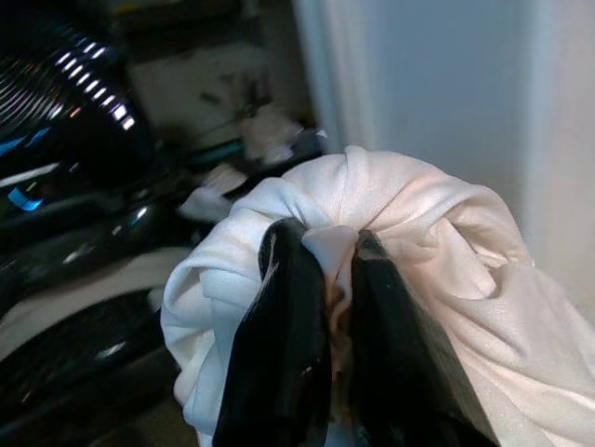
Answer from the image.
Is the spot at pixel 232,358 at less than 5 centimeters from the camera? (Y/N)
=> N.
I need to know which of the spot at pixel 89,105 and the spot at pixel 343,60 is farther from the camera. Reply in plain English.
=> Out of the spot at pixel 89,105 and the spot at pixel 343,60, the one further from the camera is the spot at pixel 89,105.
Who is nearer to the camera, the spot at pixel 326,30 or the spot at pixel 60,423? Reply in plain English.
=> Of the spot at pixel 326,30 and the spot at pixel 60,423, nearest the camera position is the spot at pixel 326,30.
How far are the spot at pixel 325,53 and the spot at pixel 89,105 from each other? Reply in plain English.
=> From the spot at pixel 325,53 to the spot at pixel 89,105 it is 47.6 centimeters.
